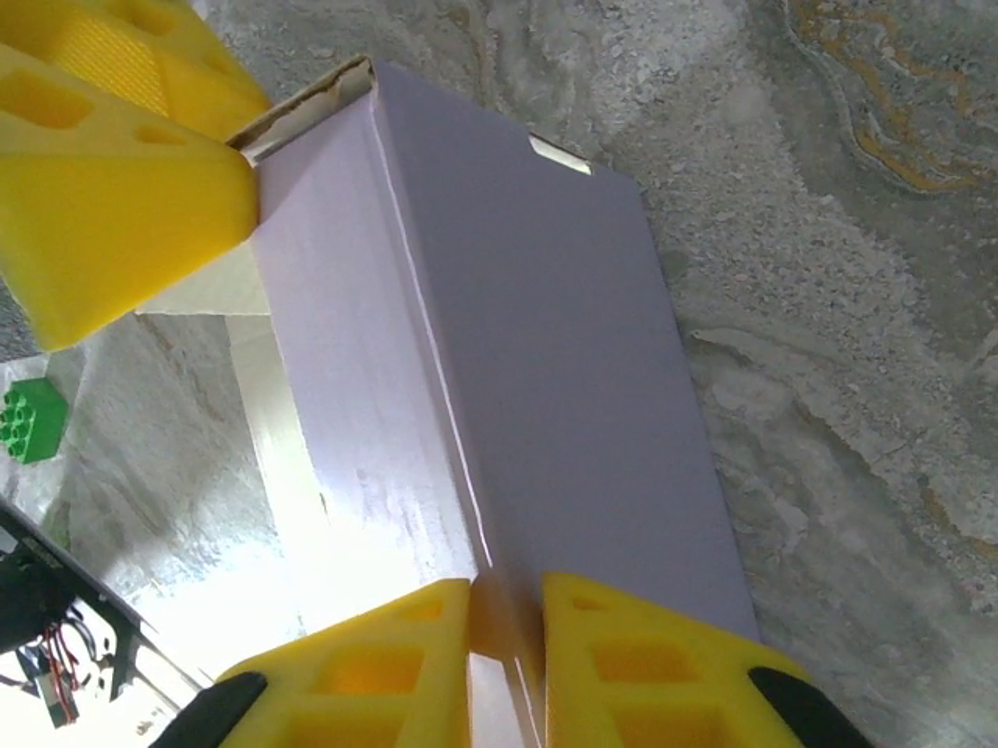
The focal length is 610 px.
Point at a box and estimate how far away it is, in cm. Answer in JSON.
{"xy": [479, 359], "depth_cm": 10.0}
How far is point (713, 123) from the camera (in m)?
0.196
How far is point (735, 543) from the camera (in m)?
0.210
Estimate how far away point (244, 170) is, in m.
0.104
